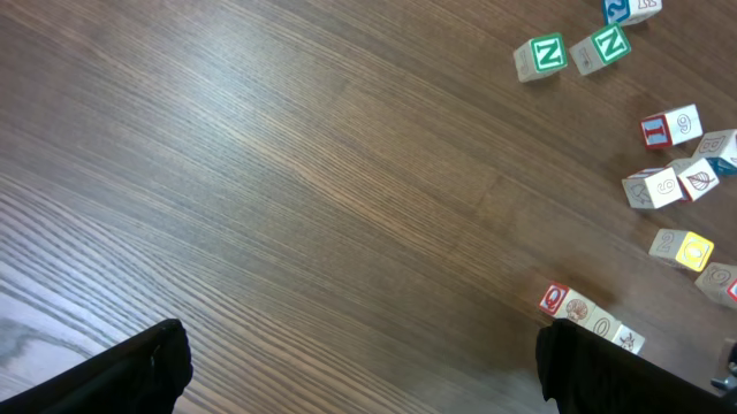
* **the pale wooden cube @ <653, 191> offset from the fingertips along pointing direction:** 0.236m
* **the pale wooden cube @ <653, 191> left/right of gripper:** Right
